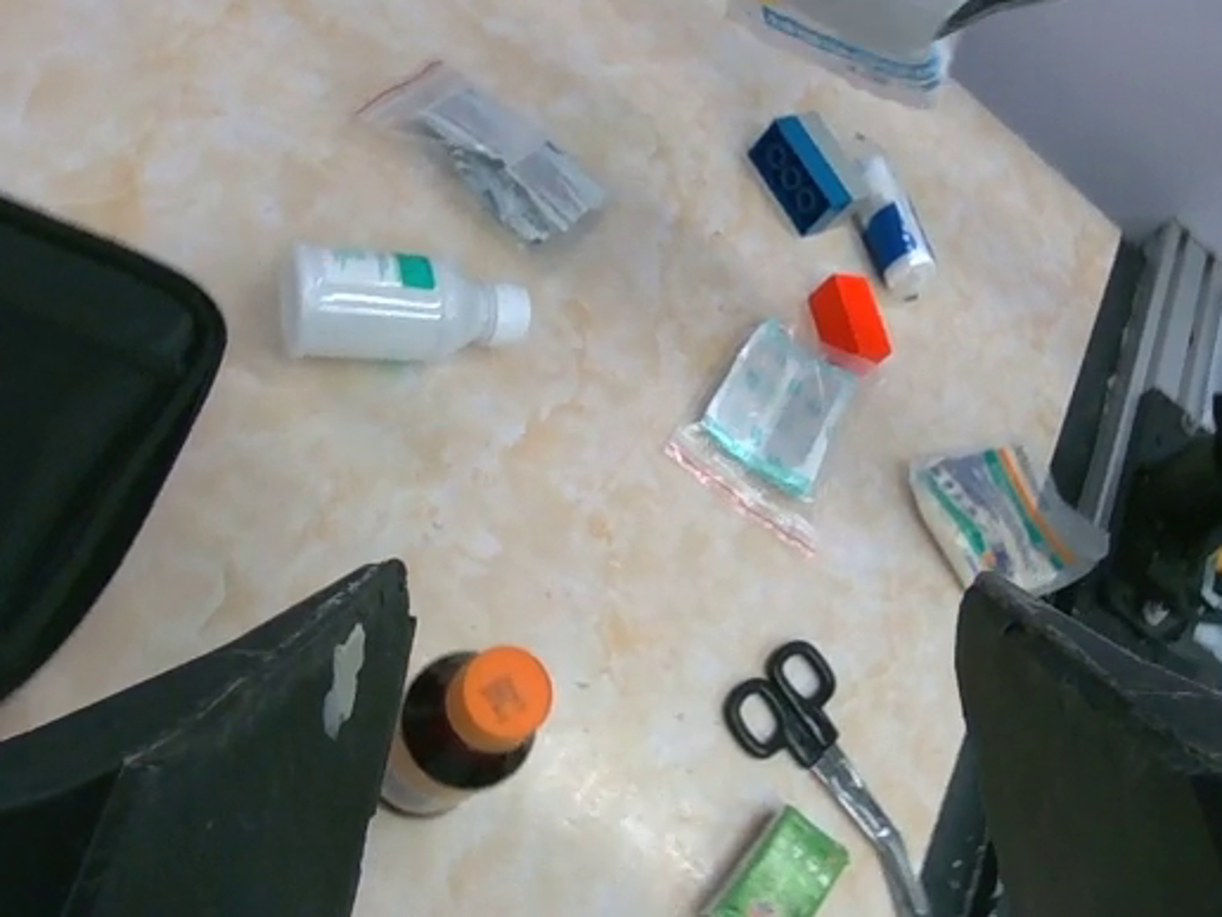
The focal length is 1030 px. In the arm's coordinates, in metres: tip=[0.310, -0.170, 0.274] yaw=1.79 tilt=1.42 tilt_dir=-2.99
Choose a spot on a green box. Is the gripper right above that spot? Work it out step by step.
Green box: at (756, 915)
Spot straight below the gripper: (364, 870)
Offset right in the image ~ 0.148 m
Offset up in the image ~ -0.007 m
Image right, in the arm's axes = (cos(yaw), sin(yaw)) = (cos(1.79), sin(1.79)) = (-0.217, 0.976)
Image up, in the arm's axes = (-sin(yaw), cos(yaw)) = (-0.976, -0.217)
Move = offset right * image right + offset up * image up = 0.148 * (-0.217, 0.976) + (-0.007) * (-0.976, -0.217) = (-0.025, 0.146) m
New position = tip + move = (0.310, -0.170) + (-0.025, 0.146) = (0.285, -0.024) m
Length of the move = sqrt((-0.025)**2 + 0.146**2) = 0.148 m
Lined up (within 0.02 m)? 0.148 >= 0.02, so no
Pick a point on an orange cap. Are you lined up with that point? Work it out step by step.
Orange cap: at (498, 693)
Spot straight below the gripper: (364, 870)
Offset right in the image ~ 0.016 m
Offset up in the image ~ 0.036 m
Image right, in the arm's axes = (cos(yaw), sin(yaw)) = (cos(1.79), sin(1.79)) = (-0.217, 0.976)
Image up, in the arm's axes = (-sin(yaw), cos(yaw)) = (-0.976, -0.217)
Move = offset right * image right + offset up * image up = 0.016 * (-0.217, 0.976) + 0.036 * (-0.976, -0.217) = (-0.039, 0.008) m
New position = tip + move = (0.310, -0.170) + (-0.039, 0.008) = (0.271, -0.162) m
Length of the move = sqrt((-0.039)**2 + 0.008**2) = 0.040 m
Lined up (within 0.02 m)? 0.040 >= 0.02, so no
